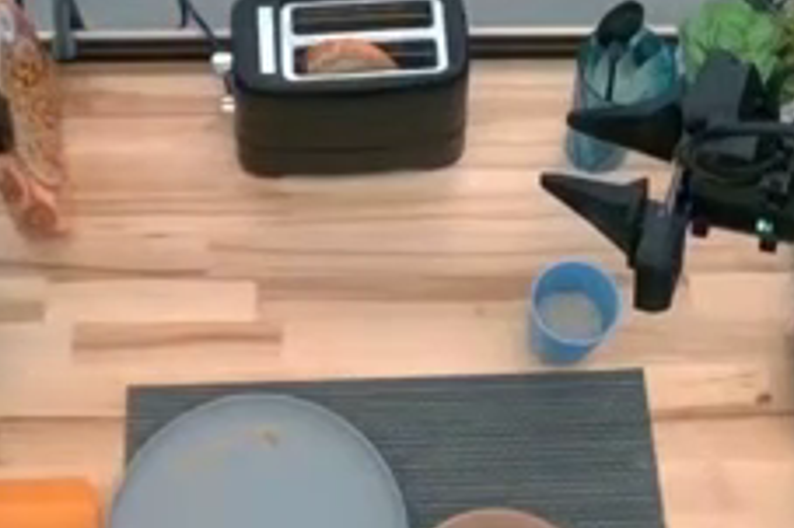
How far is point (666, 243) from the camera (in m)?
0.625
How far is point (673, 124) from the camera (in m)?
0.713
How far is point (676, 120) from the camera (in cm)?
71.3
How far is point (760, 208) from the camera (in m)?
0.651
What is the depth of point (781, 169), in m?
0.646
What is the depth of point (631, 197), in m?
0.657
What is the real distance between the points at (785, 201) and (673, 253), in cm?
7.7
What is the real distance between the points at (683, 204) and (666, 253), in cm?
6.1
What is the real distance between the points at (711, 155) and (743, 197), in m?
0.054
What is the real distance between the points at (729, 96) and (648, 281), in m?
0.112
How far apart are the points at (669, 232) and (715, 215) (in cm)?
5.5
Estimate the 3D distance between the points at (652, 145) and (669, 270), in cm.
13.6
